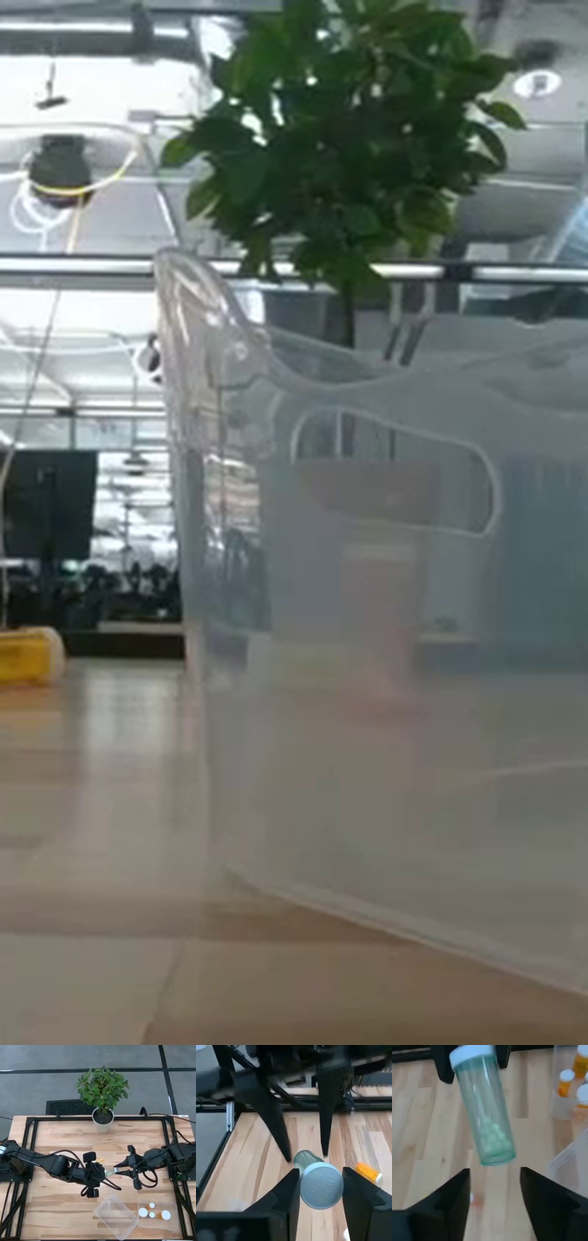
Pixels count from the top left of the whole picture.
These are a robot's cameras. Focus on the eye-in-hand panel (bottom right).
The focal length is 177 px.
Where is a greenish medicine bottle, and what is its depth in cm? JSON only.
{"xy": [484, 1110], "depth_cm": 9.8}
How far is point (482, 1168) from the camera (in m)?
0.38
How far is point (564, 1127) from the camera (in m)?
0.38
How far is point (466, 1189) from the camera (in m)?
0.09
